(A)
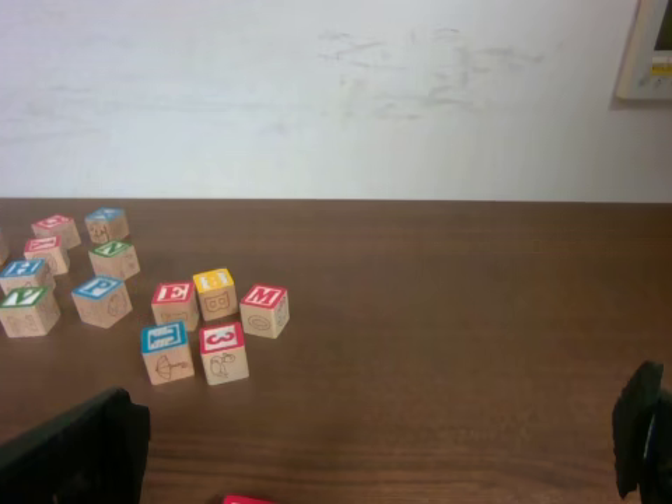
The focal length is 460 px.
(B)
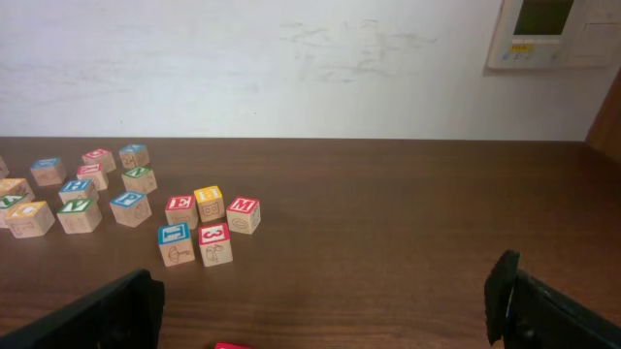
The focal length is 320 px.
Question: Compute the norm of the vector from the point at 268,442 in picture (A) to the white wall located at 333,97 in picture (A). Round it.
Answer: roughly 42 centimeters

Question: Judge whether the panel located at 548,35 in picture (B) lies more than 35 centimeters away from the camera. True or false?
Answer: true

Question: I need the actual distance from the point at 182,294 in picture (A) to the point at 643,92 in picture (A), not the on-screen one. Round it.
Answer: roughly 58 centimeters

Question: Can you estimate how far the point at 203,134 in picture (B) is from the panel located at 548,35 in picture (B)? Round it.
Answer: roughly 65 centimeters

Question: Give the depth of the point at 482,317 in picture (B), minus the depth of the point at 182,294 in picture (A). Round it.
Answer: -10 centimeters

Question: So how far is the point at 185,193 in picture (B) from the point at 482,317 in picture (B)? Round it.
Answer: roughly 39 centimeters

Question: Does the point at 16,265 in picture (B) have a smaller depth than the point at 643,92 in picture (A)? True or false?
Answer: true

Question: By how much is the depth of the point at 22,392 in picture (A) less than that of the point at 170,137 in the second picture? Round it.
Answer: 30 centimeters

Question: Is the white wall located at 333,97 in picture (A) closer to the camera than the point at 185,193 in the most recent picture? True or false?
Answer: false

